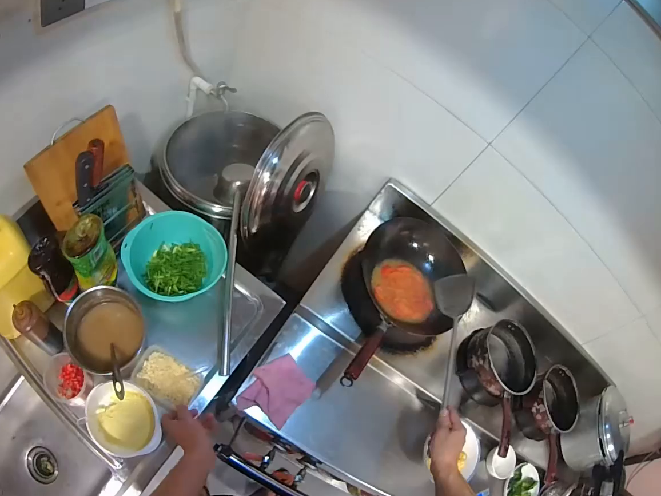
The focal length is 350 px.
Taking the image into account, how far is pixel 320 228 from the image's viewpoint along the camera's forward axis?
1.34 metres

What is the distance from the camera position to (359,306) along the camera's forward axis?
0.88 metres

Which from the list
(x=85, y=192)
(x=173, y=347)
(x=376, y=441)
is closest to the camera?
(x=85, y=192)

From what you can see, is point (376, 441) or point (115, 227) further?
point (376, 441)

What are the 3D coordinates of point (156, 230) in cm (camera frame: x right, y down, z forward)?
(-40.6, -4.8, 75.0)

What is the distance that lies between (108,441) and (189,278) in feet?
1.35

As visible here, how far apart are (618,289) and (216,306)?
3.807ft

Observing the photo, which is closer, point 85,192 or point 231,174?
point 85,192

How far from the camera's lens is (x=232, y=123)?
0.92 meters

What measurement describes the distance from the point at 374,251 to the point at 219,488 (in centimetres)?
114.3

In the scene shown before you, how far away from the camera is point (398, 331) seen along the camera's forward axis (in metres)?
0.92

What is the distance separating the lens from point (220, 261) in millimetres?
750

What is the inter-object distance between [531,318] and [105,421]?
1.33 meters

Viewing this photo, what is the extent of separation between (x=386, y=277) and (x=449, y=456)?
53.6 centimetres

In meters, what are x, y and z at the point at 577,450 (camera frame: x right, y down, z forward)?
(0.873, 0.688, 0.845)

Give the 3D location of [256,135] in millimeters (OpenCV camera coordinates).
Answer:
(-232, -360, 1059)

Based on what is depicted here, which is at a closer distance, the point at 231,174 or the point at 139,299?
the point at 139,299

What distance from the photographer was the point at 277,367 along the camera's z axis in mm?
774

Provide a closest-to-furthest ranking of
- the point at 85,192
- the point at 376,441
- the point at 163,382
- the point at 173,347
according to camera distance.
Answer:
the point at 85,192, the point at 163,382, the point at 173,347, the point at 376,441

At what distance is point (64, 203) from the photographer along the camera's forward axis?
0.54 meters

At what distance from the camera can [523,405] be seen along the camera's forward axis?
91.9cm

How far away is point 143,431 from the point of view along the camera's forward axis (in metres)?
0.56

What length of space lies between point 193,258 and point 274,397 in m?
0.38
